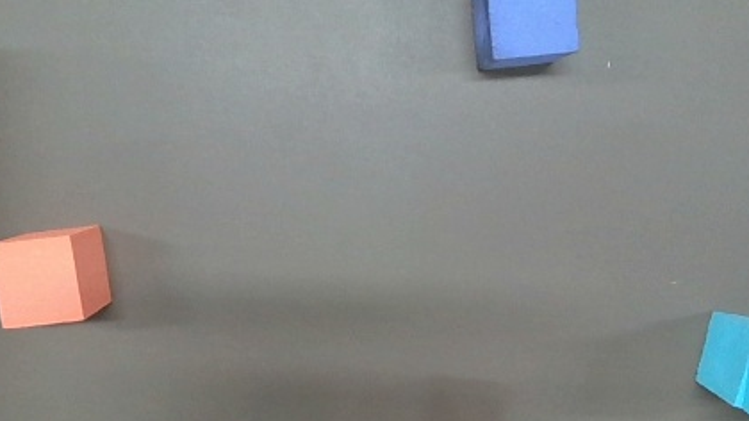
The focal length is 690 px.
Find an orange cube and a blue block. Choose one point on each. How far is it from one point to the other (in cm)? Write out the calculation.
Orange cube: at (49, 273), depth ≈ 48.5 cm
Blue block: at (523, 6), depth ≈ 46.2 cm
Difference across the image ≈ 37.4 cm
Depth difference = 48.5 - 46.2 = 2.3 cm
Distance = sqrt(difference across the image^2 + depth difference^2) = sqrt(37.4^2 + 2.3^2) = 37.5 cm
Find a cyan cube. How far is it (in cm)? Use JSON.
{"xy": [723, 371], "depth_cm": 52.7}
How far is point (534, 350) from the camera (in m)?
0.56
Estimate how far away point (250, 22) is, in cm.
52.2
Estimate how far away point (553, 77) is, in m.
0.53
